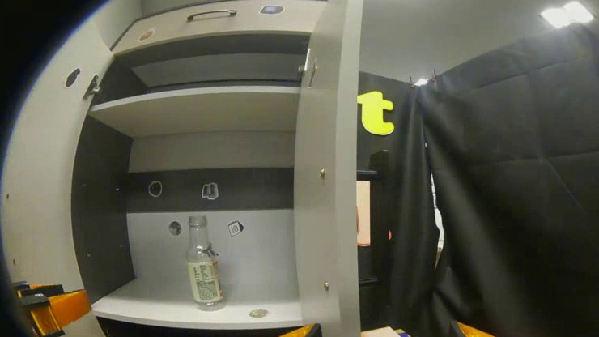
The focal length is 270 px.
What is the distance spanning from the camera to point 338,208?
15.1cm

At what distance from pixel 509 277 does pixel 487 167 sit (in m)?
0.46

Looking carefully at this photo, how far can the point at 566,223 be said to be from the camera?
389 millimetres

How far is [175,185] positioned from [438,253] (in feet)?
3.58

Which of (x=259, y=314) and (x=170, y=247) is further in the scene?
(x=170, y=247)

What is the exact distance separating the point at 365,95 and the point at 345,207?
47.43 inches

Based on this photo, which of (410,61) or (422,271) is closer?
(422,271)

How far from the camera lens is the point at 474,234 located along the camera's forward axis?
0.74 metres

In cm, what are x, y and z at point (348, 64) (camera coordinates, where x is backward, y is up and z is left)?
(-17.5, 8.8, -2.9)

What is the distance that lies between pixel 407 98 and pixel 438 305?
1220mm

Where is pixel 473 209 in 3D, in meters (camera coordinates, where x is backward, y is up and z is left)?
(-0.784, -0.156, -0.644)

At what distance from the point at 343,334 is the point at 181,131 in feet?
1.89

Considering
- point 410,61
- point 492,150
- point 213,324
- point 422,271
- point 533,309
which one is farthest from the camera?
point 410,61

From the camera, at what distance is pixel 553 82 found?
483mm

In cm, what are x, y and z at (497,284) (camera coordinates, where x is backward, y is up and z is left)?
(-57.1, -42.3, -63.5)

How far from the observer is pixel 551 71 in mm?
487

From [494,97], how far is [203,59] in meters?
0.98

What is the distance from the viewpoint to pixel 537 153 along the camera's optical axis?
532 mm

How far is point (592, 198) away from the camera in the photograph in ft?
1.06

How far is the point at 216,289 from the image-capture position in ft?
1.18

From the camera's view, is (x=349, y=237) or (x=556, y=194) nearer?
(x=349, y=237)

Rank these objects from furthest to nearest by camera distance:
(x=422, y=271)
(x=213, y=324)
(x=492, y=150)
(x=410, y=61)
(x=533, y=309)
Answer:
(x=410, y=61) > (x=422, y=271) > (x=492, y=150) > (x=533, y=309) > (x=213, y=324)

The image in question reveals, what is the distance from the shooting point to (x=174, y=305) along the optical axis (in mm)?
368
